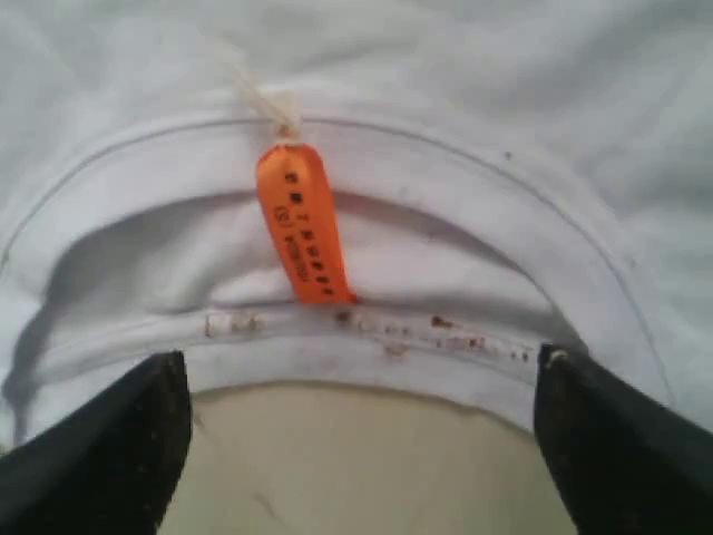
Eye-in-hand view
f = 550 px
the depth at the orange neck tag at (302, 234)? Roughly is fine. Reply in plain English.
The camera is 14 centimetres from the orange neck tag at (302, 234).

need distance the orange neck tag at (302, 234) to the ribbed collar at (446, 178)
Roughly is fine. Reply in plain English.
About 4 centimetres.

How far does the ribbed collar at (446, 178) lie from the point of view of this shot? Roughly is fine. Reply in plain English.
14 centimetres.

